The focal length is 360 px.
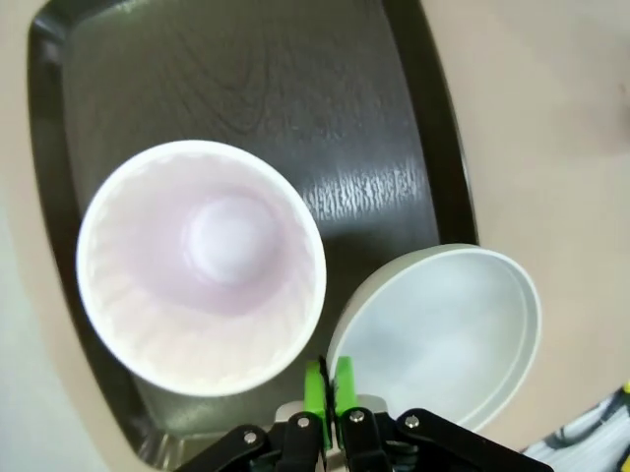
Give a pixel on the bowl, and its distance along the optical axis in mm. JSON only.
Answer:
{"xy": [442, 328], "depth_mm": 158}

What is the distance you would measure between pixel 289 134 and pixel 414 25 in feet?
0.388

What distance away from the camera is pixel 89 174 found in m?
0.205

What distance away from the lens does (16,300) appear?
21.0 cm

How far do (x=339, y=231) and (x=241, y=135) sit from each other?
0.087 metres

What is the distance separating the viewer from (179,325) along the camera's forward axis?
156mm

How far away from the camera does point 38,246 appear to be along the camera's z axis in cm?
20.9

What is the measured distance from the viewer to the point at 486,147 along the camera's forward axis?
0.225m

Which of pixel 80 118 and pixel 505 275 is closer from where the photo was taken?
pixel 505 275

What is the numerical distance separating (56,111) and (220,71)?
0.390 feet

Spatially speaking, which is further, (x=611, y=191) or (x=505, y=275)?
(x=611, y=191)

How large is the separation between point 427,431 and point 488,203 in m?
0.193

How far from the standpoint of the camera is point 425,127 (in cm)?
22.4

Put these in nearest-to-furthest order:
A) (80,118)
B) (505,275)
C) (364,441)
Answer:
(364,441) < (505,275) < (80,118)

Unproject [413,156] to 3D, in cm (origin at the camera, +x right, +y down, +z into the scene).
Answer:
(7.1, -5.8, 22.5)

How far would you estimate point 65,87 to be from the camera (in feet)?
0.627

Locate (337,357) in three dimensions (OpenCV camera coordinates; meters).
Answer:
(0.011, 0.043, 0.129)

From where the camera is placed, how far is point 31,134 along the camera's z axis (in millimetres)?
178
